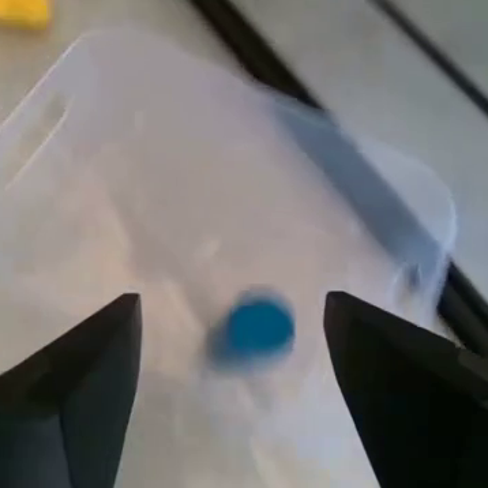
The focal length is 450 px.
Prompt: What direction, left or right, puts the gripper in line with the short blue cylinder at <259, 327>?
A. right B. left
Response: A

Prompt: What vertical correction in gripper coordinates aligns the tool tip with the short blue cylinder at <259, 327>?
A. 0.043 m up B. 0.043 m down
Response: B

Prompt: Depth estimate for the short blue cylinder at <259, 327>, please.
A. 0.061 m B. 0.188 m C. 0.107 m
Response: B

